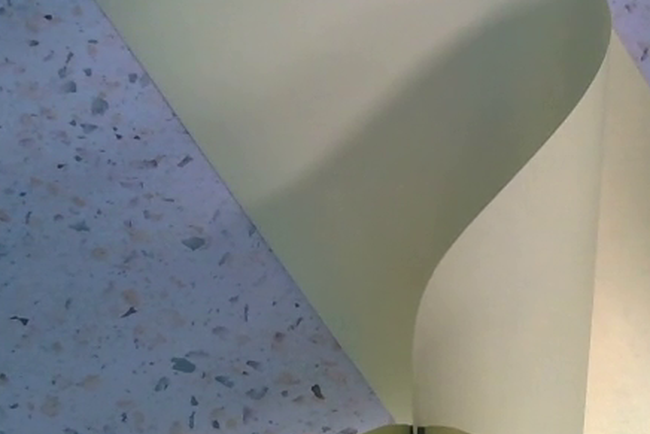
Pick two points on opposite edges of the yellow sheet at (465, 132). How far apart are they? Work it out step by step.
True size ≈ 9.4 cm
Endpoints: (284, 262), (608, 32)
Apparent size = √((608 − 284)² + (262 − 32)²) = 397 px
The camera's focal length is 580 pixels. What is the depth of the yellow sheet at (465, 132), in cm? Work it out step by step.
Depth = focal length × true size ÷ apparent size = 580 × 9.4 ÷ 397 = 13.7 cm
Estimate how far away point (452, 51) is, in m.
0.13
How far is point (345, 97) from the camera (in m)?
0.13
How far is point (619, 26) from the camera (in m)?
0.14
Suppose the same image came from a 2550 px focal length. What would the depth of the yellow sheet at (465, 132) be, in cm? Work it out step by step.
Depth = focal length × true size ÷ apparent size = 2550 × 9.4 ÷ 397 = 60.4 cm
